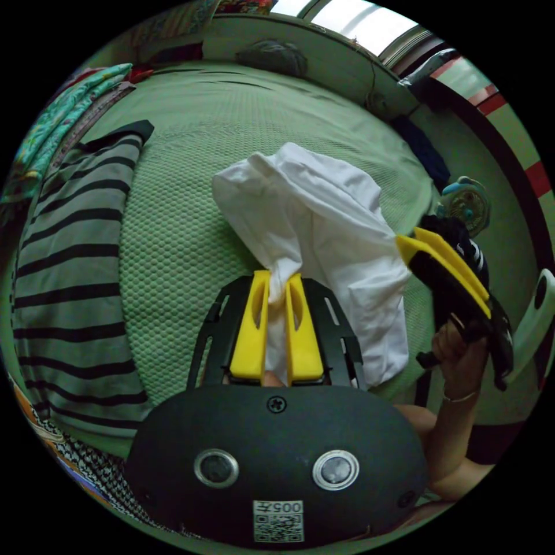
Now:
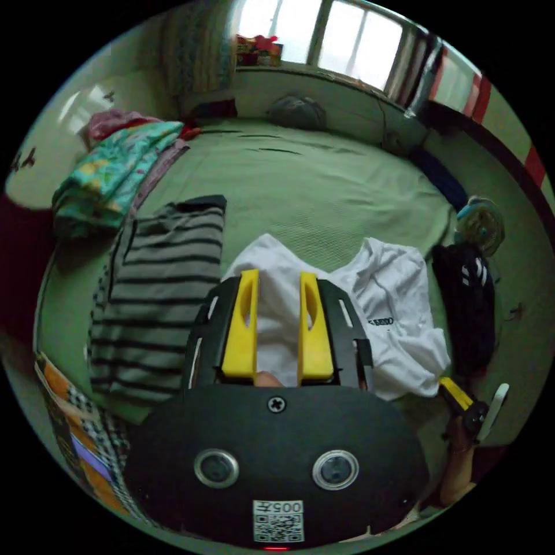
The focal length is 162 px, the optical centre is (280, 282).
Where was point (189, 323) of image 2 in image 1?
[78, 331]
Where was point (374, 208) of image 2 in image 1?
[359, 157]
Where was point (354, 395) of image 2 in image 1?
on the gripper
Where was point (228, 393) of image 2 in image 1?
on the gripper
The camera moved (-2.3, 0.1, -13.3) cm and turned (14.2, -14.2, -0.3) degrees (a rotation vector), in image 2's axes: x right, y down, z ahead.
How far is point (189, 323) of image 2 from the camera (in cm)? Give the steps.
Same point in image 1: (78, 331)
Lens distortion: too large to triangulate
Depth by eye ≈ 23.5 cm
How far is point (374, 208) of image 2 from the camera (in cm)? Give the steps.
Same point in image 1: (359, 157)
Lens distortion: too large to triangulate
Depth by eye ≈ 47.7 cm
